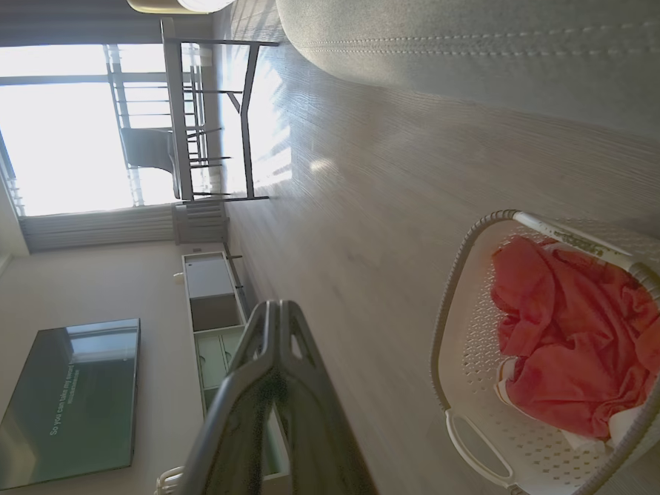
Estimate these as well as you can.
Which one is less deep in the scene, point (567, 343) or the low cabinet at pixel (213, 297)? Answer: Going with point (567, 343).
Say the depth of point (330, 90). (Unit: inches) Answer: Its depth is about 43in.
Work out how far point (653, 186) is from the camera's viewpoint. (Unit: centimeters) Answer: Approximately 41cm.
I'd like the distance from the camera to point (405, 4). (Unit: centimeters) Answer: Somewhere near 21cm.
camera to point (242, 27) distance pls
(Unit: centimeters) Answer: Depth: 203cm.
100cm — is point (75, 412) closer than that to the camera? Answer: nope
